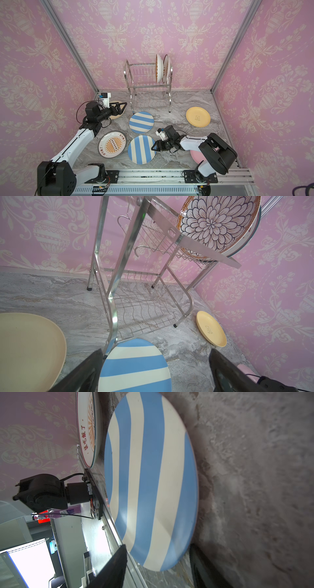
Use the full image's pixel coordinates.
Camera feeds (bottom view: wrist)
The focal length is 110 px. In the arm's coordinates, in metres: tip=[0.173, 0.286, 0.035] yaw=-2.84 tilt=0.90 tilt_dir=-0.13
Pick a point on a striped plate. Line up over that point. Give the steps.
Striped plate: pixel (149, 493)
Spot straight below the gripper: (168, 543)
Offset right in the picture ≈ -0.029 m
Offset up in the picture ≈ 0.041 m
Picture right, in the arm's axes = (cos(yaw), sin(yaw)) = (cos(-2.84), sin(-2.84)) = (-0.955, -0.297)
Picture up, in the arm's axes = (-sin(yaw), cos(yaw)) = (0.297, -0.955)
Move = offset right · picture right + offset up · picture up = -0.029 · (-0.955, -0.297) + 0.041 · (0.297, -0.955) = (0.040, -0.031) m
Goal = tip + move = (0.173, 0.286) + (0.040, -0.031) = (0.213, 0.255) m
Length of the move = √(0.040² + (-0.031)²) = 0.051 m
Already lined up (within 0.02 m)? 0.051 ≥ 0.02, so no
